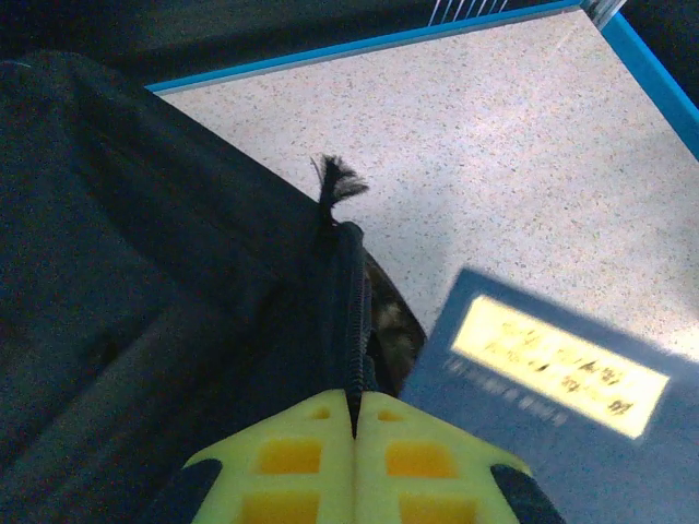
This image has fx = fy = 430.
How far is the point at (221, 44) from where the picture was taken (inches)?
16.2 in.

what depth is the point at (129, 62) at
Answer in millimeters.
383 mm.

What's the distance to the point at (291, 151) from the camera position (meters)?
0.400 m.

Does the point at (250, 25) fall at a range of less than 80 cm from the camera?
Yes.

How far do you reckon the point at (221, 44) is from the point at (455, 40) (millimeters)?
269 mm.

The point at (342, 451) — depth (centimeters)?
6.6 cm.

